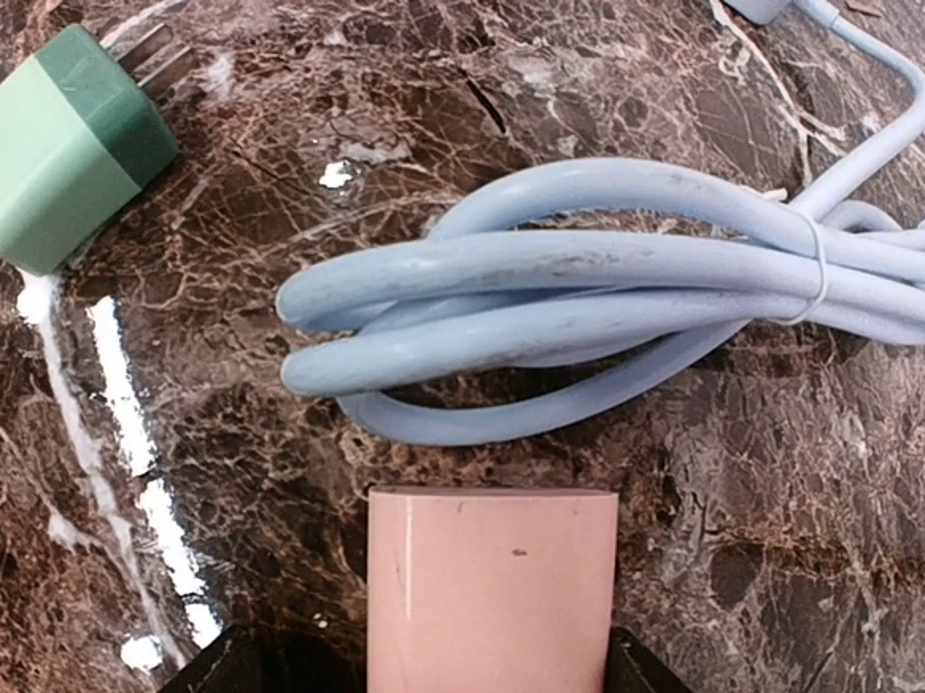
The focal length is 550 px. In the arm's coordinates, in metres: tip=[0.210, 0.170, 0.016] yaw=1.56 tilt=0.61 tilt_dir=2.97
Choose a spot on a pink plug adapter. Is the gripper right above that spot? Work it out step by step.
Pink plug adapter: at (493, 580)
Where the gripper would land: (429, 659)
Offset right in the picture ≈ 0.008 m
Offset up in the picture ≈ 0.019 m
Picture right, in the arm's axes = (cos(yaw), sin(yaw)) = (cos(1.56), sin(1.56)) = (0.011, 1.000)
Picture up, in the arm's axes = (-sin(yaw), cos(yaw)) = (-1.000, 0.011)
Move = offset right × picture right + offset up × picture up = 0.008 × (0.011, 1.000) + 0.019 × (-1.000, 0.011) = (-0.019, 0.008) m
New position = tip + move = (0.210, 0.170) + (-0.019, 0.008) = (0.191, 0.178) m
Distance to move = √((-0.019)² + 0.008²) = 0.021 m
Lined up (within 0.02 m)? 0.021 ≥ 0.02, so no
